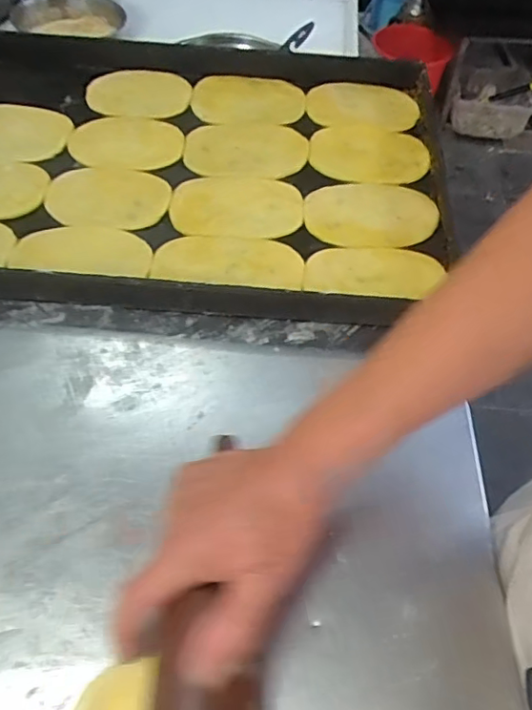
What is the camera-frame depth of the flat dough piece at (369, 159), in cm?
67.8
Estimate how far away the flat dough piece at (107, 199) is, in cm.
61.0
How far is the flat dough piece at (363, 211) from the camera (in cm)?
62.1
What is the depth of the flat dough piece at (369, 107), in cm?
72.8
